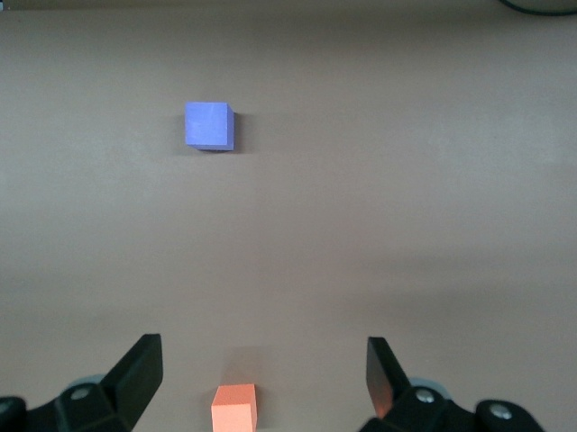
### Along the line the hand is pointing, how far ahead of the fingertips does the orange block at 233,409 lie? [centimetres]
33.2 cm

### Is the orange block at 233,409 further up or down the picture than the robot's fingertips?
down

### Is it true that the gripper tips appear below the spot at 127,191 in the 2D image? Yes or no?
yes

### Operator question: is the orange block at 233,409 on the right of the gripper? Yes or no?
no

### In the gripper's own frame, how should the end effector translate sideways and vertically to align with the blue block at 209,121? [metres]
left 0.100 m / up 0.156 m

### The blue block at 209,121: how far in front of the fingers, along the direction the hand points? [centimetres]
34.6 cm

